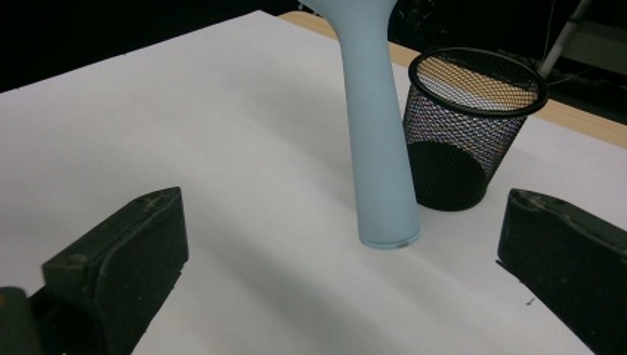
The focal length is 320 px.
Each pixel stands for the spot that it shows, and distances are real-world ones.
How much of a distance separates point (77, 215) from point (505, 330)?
31.1 centimetres

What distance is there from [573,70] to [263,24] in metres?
1.760

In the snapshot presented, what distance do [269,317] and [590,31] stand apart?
5.309 feet

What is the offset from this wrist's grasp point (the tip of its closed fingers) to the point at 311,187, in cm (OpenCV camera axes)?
(-1.0, 0.2, 16.1)

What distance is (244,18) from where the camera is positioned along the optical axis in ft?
1.730

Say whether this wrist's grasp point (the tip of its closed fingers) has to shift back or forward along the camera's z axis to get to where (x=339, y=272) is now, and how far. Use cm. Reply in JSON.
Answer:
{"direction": "forward", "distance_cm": 10.7}

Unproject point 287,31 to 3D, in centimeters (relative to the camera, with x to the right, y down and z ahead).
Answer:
(-3.9, -22.4, 49.4)

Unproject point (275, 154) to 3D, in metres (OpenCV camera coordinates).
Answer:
(-0.035, -0.021, 0.300)

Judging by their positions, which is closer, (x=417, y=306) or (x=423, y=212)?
(x=417, y=306)

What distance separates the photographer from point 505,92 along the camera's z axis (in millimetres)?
231

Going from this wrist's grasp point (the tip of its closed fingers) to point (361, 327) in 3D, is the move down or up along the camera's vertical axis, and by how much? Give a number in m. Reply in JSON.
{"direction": "down", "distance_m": 0.085}

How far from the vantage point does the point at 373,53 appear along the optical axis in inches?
6.40

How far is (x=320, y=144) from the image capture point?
31.3 centimetres

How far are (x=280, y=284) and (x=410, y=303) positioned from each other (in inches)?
3.34

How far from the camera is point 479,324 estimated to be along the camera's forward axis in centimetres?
19.6

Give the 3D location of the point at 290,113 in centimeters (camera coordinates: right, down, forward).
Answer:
(-2.4, -6.9, 34.7)

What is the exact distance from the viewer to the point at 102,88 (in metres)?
0.374

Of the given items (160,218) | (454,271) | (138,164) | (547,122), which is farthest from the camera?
(547,122)

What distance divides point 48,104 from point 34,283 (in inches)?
9.12

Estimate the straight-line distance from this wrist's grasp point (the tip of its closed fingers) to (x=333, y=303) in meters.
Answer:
0.118

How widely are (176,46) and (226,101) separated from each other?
166mm

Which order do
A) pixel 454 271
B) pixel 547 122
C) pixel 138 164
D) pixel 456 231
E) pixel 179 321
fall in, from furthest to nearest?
pixel 547 122 → pixel 138 164 → pixel 456 231 → pixel 454 271 → pixel 179 321

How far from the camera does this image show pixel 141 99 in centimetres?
35.9

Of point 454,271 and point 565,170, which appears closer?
point 454,271

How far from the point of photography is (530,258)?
0.078 m

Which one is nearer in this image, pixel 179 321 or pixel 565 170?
pixel 179 321

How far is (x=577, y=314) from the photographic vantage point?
0.068 m
